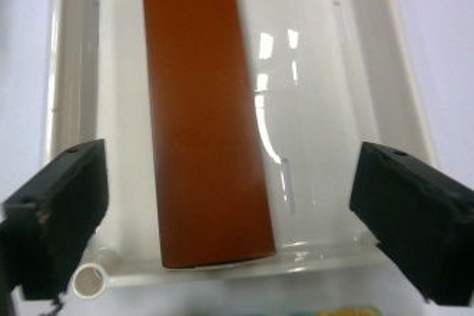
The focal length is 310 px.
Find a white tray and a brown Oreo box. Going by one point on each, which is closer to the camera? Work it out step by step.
White tray: pixel (361, 80), depth ≈ 21.2 cm
Brown Oreo box: pixel (204, 107), depth ≈ 14.3 cm
Depths: 14.3 < 21.2
Answer: brown Oreo box
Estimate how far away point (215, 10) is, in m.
0.155
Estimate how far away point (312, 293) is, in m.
0.184
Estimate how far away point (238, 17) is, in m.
0.155
